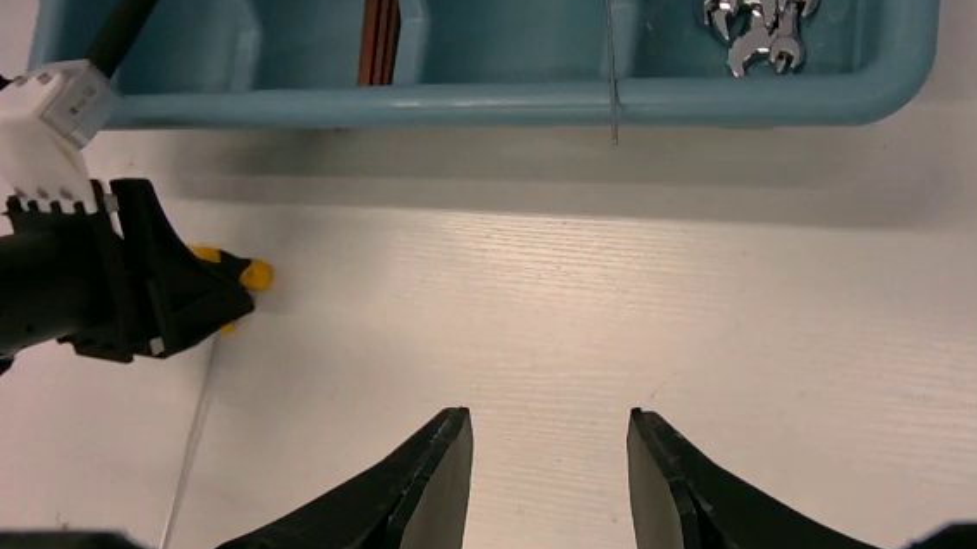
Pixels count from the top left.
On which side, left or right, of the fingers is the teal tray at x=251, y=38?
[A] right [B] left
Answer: [B] left
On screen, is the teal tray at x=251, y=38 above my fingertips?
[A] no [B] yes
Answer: [B] yes
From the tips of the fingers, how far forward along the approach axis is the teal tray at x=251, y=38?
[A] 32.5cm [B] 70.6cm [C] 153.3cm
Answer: [A] 32.5cm
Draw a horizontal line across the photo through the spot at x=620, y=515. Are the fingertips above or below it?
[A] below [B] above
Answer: [B] above
